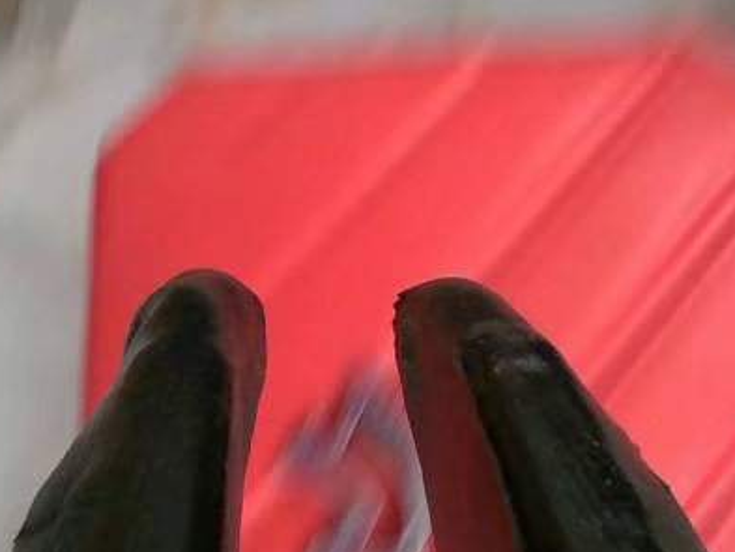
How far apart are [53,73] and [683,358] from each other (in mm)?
756

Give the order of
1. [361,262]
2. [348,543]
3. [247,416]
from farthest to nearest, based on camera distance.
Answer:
1. [361,262]
2. [348,543]
3. [247,416]

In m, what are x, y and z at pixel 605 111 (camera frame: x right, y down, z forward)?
(0.083, -0.059, 0.275)

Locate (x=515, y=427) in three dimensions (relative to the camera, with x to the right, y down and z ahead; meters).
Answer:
(0.012, 0.013, 0.066)

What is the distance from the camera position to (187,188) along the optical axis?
0.27 m

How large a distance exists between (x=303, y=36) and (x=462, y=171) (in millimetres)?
602

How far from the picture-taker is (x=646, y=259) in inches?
10.16

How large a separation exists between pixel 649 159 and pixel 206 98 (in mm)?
161

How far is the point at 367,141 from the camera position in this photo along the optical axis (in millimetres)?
271

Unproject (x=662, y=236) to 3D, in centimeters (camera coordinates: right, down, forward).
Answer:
(9.8, -1.3, 26.1)

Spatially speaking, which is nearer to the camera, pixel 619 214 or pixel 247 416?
pixel 247 416

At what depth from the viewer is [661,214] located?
0.26m

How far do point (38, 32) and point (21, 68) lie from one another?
0.05 m

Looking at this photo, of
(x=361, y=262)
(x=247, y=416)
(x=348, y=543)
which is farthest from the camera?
(x=361, y=262)

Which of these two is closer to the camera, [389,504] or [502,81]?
[389,504]

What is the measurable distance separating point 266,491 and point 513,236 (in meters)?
0.12

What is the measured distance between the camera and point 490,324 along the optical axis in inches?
3.08

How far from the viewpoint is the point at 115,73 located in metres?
0.80

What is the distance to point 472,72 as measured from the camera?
28.1 centimetres

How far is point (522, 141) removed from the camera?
271mm

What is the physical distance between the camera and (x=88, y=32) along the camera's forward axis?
2.671 ft

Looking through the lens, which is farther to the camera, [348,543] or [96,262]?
[96,262]

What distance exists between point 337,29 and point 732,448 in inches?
26.78
